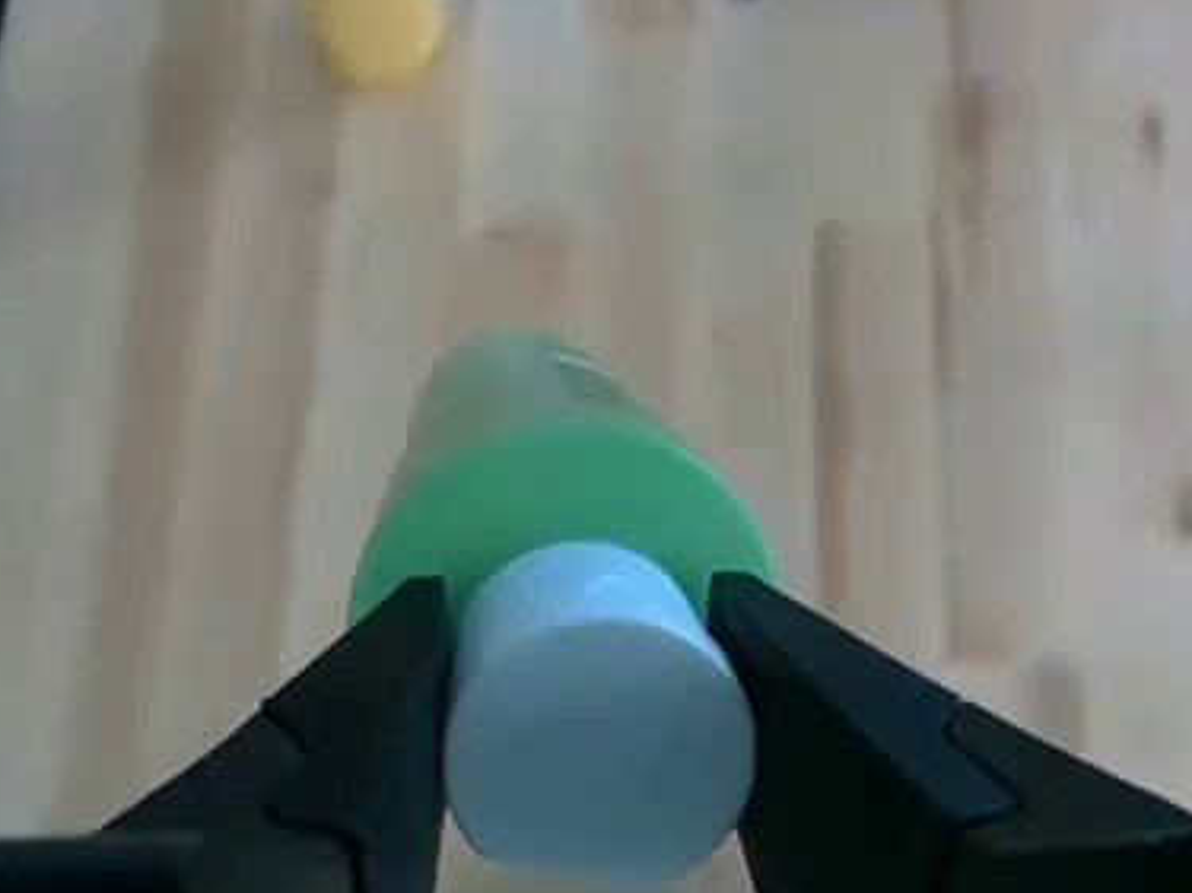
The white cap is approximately 2.6 cm in width.
